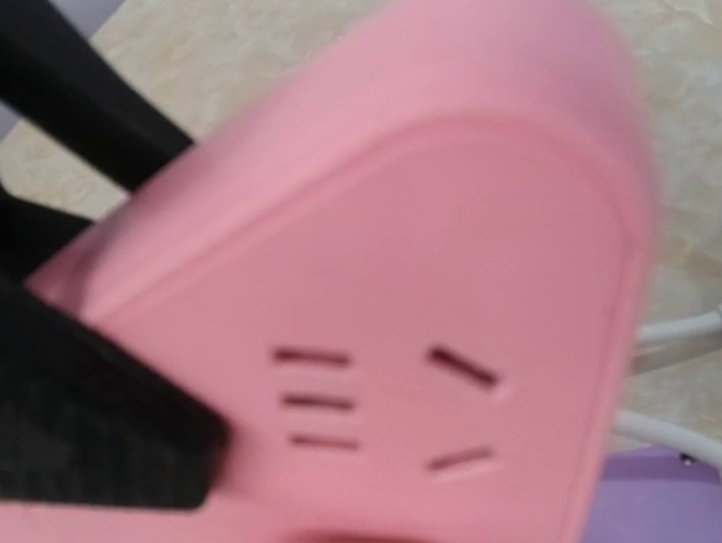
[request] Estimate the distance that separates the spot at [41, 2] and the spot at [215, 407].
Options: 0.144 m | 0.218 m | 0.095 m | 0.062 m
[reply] 0.062 m
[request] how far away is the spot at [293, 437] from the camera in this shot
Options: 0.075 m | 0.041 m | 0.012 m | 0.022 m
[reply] 0.075 m
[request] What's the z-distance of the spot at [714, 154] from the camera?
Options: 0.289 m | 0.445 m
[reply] 0.289 m
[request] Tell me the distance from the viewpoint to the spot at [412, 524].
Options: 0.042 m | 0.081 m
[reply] 0.081 m
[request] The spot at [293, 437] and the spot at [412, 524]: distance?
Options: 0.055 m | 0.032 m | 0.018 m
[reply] 0.018 m
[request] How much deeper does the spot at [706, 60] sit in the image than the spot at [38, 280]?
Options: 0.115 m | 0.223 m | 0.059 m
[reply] 0.223 m
